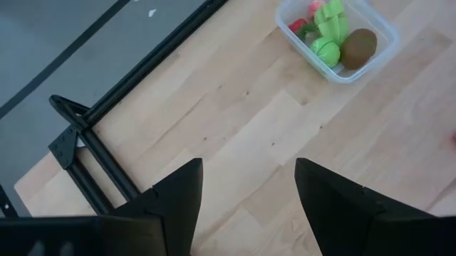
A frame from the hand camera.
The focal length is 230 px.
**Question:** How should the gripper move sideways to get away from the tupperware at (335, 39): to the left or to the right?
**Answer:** left

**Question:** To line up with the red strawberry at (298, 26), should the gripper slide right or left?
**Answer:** right

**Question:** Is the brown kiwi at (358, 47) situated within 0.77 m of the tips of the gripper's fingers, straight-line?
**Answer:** yep

